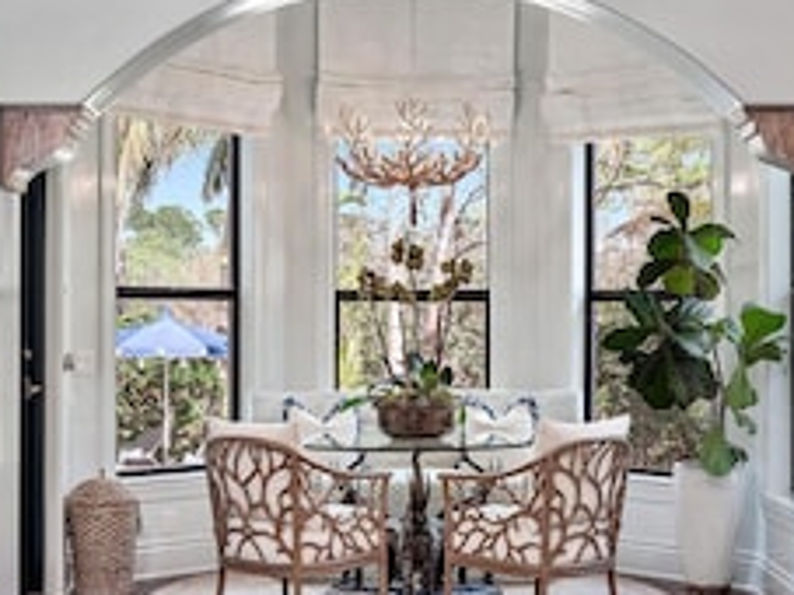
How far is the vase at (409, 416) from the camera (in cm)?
663.7
